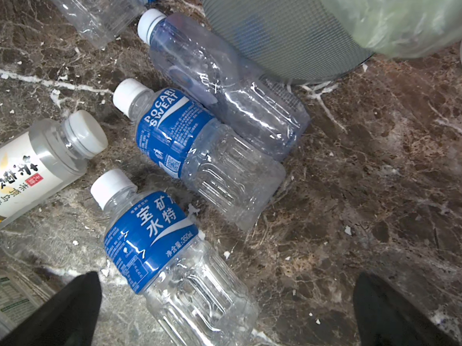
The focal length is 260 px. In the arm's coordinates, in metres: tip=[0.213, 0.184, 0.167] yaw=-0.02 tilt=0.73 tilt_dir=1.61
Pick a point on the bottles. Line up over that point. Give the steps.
Bottles: at (170, 136)
Going straight down, the gripper lands at: (230, 243)
Error right in the image ~ -0.045 m
Error up in the image ~ 0.079 m
Image right, in the arm's axes = (cos(yaw), sin(yaw)) = (cos(-0.02), sin(-0.02)) = (1.000, -0.020)
Image up, in the arm's axes = (-sin(yaw), cos(yaw)) = (0.020, 1.000)
Move = error right * image right + error up * image up = -0.045 * (1.000, -0.020) + 0.079 * (0.020, 1.000) = (-0.043, 0.080) m
Target = tip + move = (0.213, 0.184) + (-0.043, 0.080) = (0.170, 0.264) m
Length of the move = sqrt((-0.043)**2 + 0.080**2) = 0.091 m
Lined up already (within 0.02 m)? 0.091 >= 0.02, so no
